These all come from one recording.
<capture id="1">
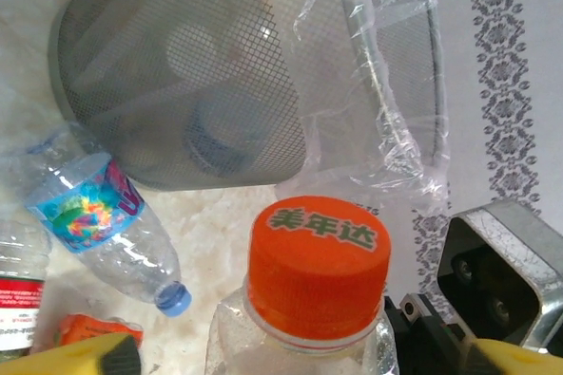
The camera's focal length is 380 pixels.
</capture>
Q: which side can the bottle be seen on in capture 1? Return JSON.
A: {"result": "left"}
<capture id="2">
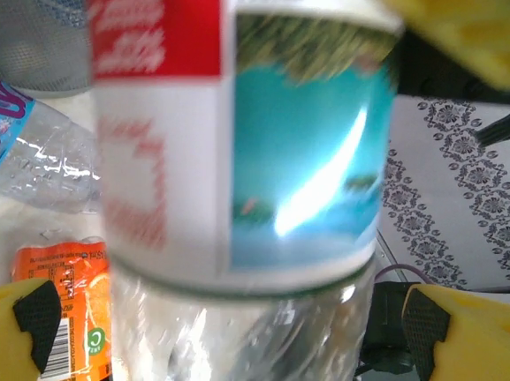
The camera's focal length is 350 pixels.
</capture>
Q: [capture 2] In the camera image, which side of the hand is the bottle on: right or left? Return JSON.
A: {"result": "left"}
